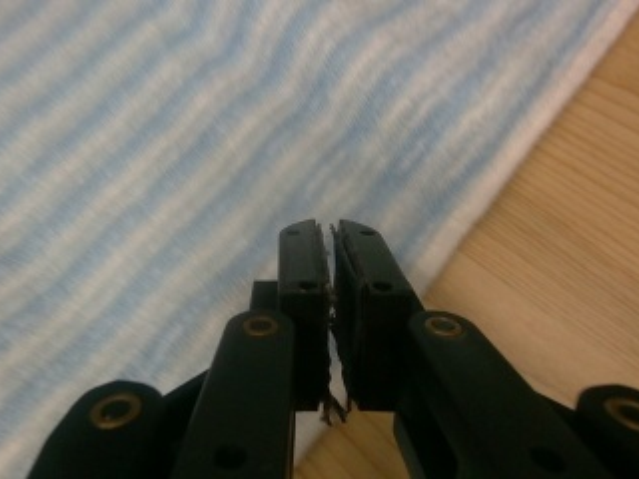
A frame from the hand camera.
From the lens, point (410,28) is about 6 inches away.
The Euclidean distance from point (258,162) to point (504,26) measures 4 inches.
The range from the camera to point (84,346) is 5 inches.
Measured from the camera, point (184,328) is 5 inches away.
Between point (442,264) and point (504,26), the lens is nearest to point (442,264).
